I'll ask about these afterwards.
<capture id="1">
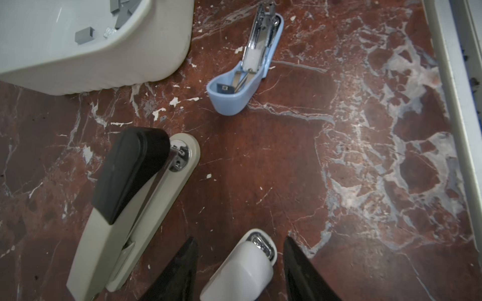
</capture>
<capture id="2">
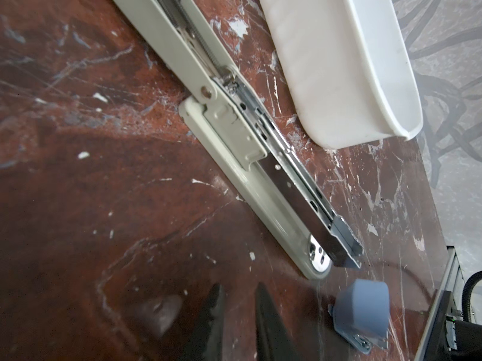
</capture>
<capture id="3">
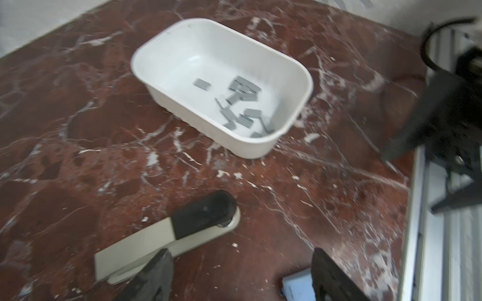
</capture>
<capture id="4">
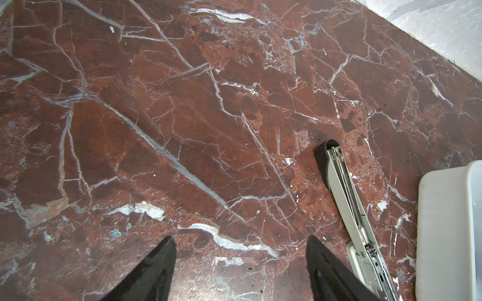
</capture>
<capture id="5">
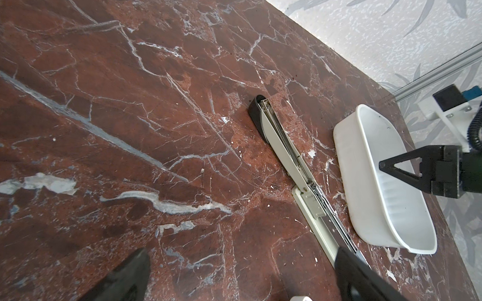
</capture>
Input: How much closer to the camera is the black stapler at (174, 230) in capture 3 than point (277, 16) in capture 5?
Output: 27.5 centimeters.
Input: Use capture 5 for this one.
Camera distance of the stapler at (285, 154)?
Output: 27.1 centimeters.
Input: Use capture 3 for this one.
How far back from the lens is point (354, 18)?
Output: 48.9 centimeters.
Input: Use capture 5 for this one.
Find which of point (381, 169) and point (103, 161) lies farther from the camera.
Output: Point (381, 169).
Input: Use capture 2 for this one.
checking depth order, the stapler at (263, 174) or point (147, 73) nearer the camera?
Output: Point (147, 73).
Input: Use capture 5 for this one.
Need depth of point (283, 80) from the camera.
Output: 38.1 centimeters.
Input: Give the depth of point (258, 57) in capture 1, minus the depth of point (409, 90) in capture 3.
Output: -23.3 centimeters.
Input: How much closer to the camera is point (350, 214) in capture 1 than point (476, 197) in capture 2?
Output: 37.5 centimeters.
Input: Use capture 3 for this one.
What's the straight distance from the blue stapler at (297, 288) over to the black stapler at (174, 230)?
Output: 13.3 centimeters.
